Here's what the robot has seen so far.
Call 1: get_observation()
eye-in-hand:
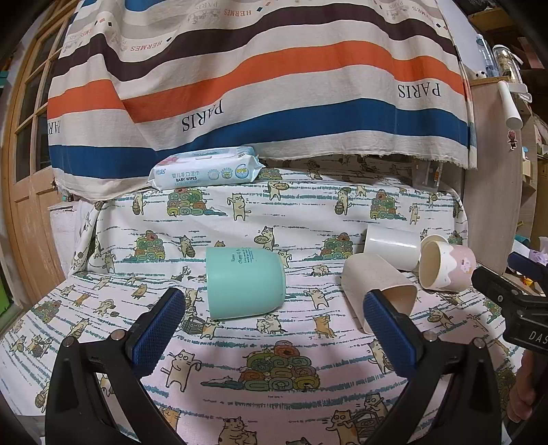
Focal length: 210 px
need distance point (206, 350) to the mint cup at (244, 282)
9.0 cm
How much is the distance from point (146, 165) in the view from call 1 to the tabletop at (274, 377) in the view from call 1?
44.9 cm
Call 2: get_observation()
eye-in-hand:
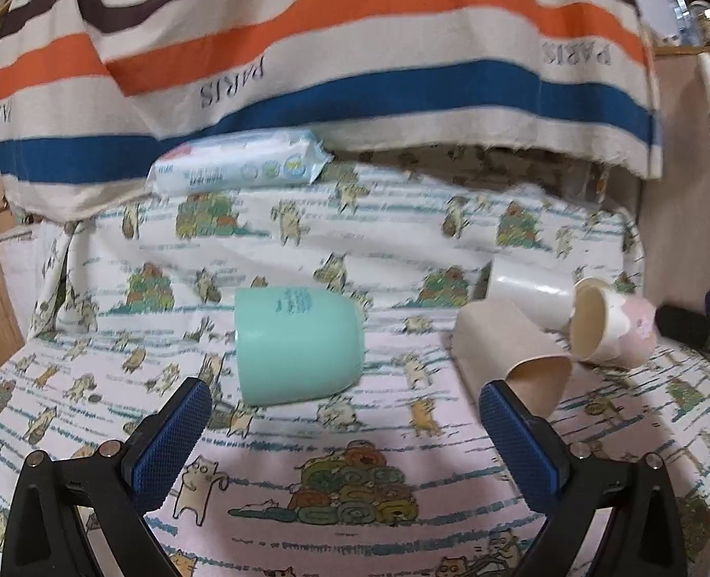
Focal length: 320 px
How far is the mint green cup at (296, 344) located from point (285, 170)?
21.0 cm
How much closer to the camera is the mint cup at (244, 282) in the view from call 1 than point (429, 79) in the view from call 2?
11.1 cm
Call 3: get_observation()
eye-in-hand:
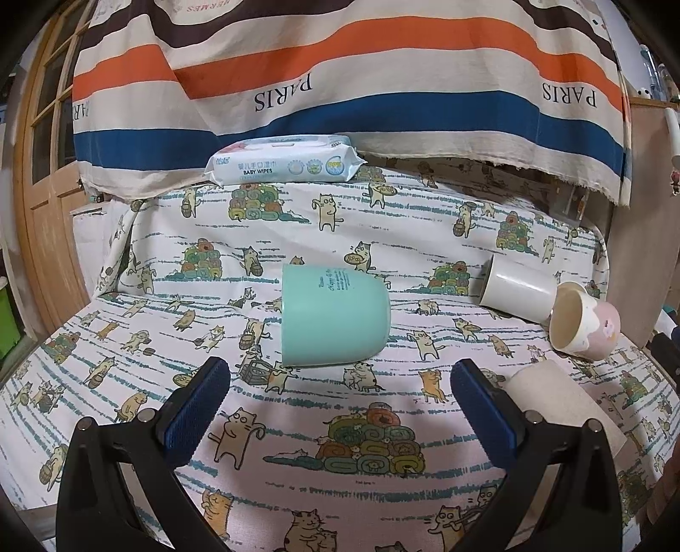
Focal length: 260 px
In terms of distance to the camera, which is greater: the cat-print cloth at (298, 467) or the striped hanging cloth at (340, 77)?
the striped hanging cloth
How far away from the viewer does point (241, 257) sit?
36.2 cm
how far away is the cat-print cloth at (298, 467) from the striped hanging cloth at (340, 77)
47.1 cm
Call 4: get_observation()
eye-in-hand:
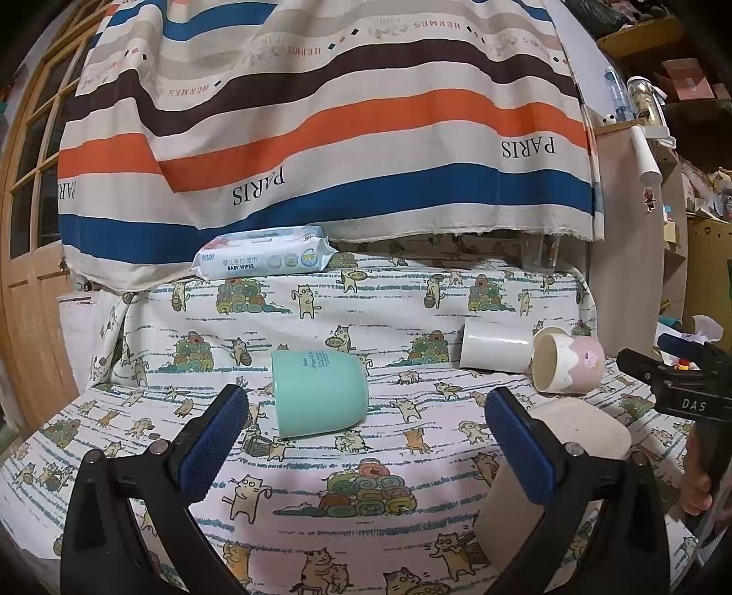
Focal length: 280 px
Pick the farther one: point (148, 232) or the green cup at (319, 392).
point (148, 232)
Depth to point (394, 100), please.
38.2 cm
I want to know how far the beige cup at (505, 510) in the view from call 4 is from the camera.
11.2 cm
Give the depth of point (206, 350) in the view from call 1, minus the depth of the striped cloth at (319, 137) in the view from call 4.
-21.4 cm
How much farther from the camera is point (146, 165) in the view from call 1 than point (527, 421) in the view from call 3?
32.7 cm
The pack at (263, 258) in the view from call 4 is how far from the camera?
37.9 cm
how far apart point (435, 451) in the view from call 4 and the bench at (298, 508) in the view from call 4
14.0 cm
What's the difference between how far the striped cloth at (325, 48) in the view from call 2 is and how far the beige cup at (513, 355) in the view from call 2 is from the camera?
12.2 cm
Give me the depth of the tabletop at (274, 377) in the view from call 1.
16.5 cm
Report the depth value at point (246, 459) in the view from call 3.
14.2 cm
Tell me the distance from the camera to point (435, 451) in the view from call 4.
24.3 cm
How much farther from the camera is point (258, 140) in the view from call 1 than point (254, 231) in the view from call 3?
7.9 cm
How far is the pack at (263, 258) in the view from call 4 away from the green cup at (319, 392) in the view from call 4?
22.4 cm
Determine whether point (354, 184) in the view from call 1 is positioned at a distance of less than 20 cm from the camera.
no
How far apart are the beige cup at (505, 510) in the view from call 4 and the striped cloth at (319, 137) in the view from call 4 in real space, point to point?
51.9 cm
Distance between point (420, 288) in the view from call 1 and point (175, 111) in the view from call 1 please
59.2 cm
